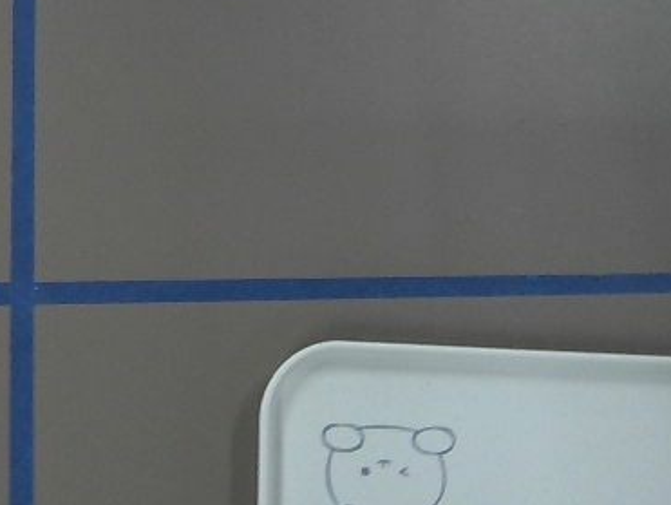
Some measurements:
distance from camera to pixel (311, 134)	39 centimetres.
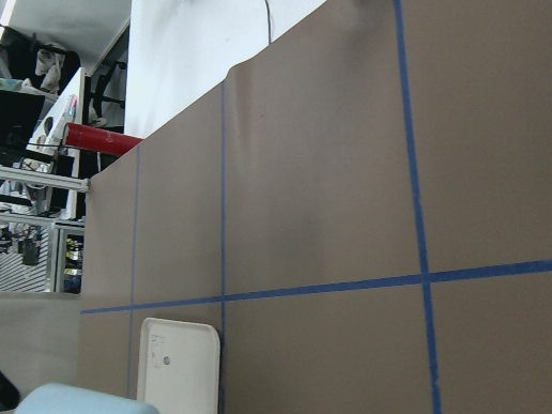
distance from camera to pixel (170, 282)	99 centimetres.
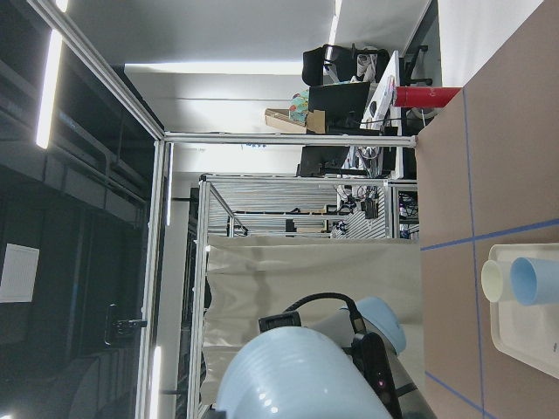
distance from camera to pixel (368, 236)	238 centimetres.
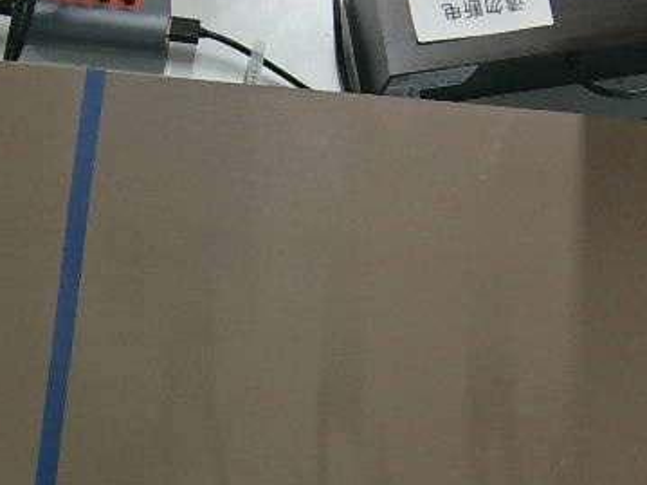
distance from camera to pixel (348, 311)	41 centimetres.
